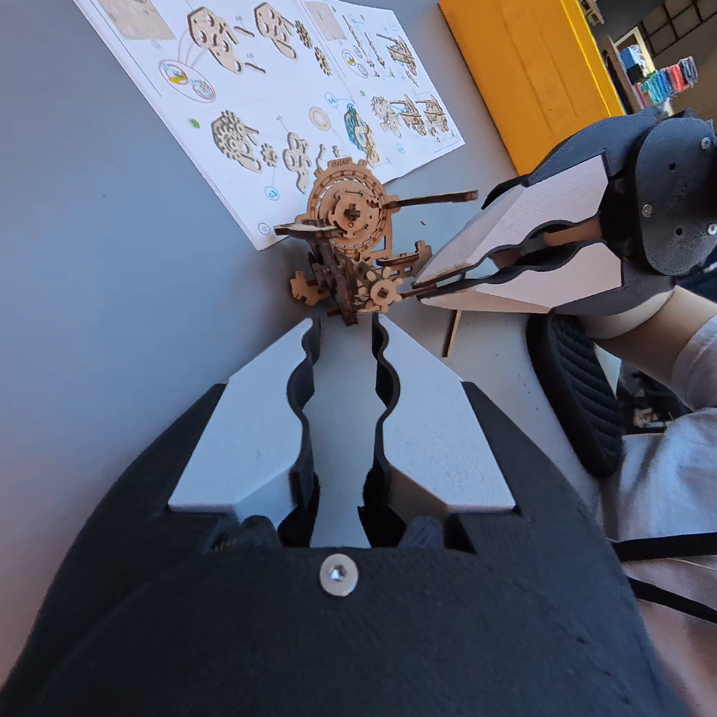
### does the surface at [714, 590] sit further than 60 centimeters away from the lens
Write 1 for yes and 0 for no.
0

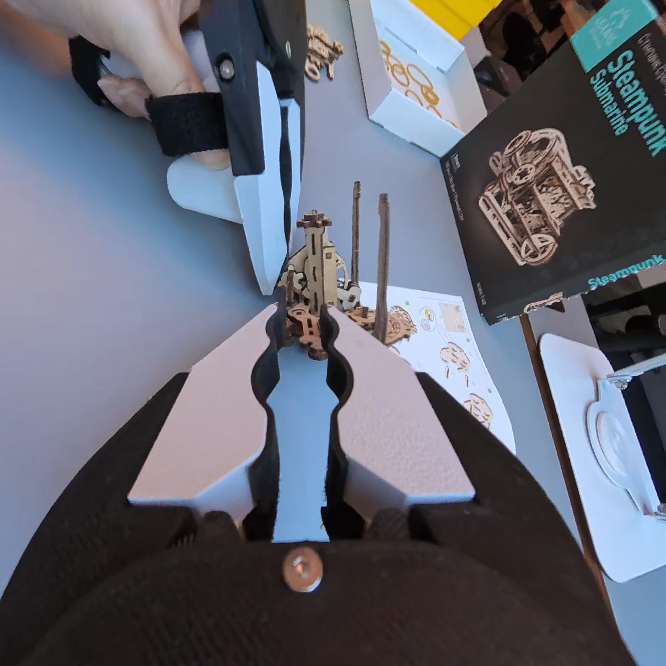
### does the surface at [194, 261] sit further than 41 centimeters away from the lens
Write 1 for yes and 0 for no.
0

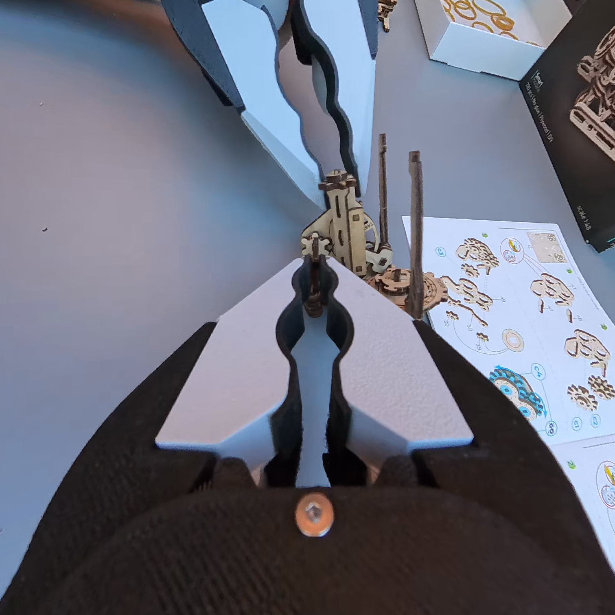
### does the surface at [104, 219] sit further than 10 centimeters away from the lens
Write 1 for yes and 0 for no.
1

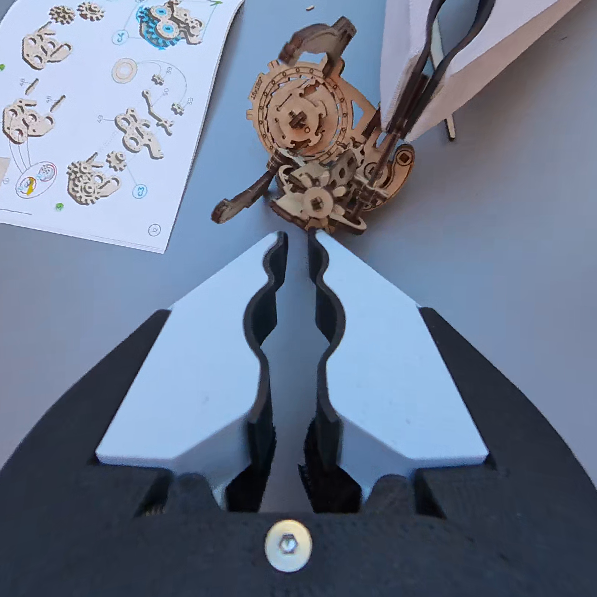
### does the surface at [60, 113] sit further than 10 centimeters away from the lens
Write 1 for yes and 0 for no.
1

